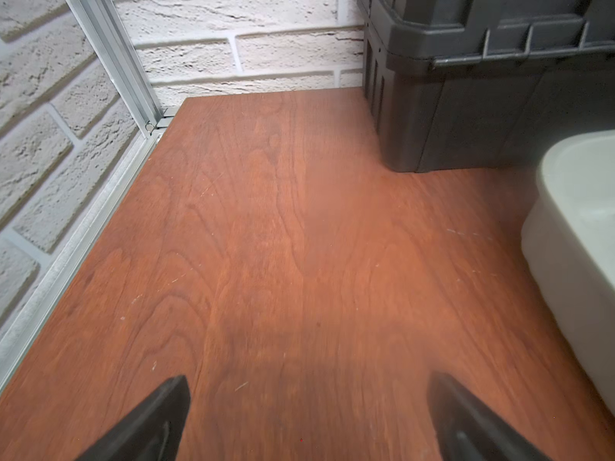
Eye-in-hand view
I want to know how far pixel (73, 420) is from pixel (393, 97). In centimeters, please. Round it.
30 cm
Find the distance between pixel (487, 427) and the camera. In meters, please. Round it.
0.06 m
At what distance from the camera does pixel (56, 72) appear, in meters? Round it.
0.29 m
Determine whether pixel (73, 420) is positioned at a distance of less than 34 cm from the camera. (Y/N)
Y
